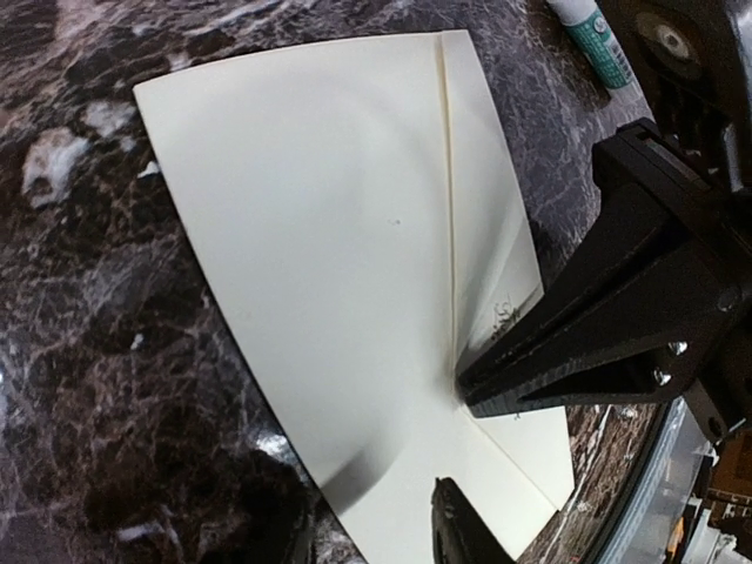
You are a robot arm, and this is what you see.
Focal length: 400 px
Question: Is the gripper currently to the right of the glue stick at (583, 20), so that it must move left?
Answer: No

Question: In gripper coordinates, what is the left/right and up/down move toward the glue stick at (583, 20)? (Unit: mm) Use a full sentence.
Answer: The sideways and vertical offset from the gripper's axis to the glue stick at (583, 20) is 108 mm right and 147 mm up.

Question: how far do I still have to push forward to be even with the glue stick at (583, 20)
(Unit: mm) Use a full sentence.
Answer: Only counting the approach direction, the glue stick at (583, 20) is forward of the fingertip plane by 135 mm.

